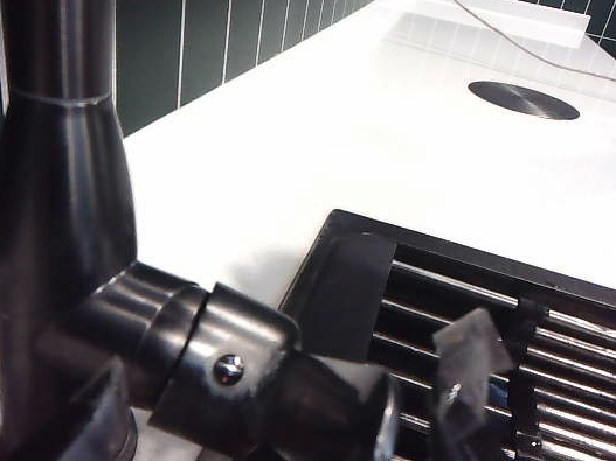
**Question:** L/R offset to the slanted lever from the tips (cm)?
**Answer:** Left: 1.5 centimeters

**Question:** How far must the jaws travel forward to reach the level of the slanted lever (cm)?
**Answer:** Approximately 3.5 centimeters

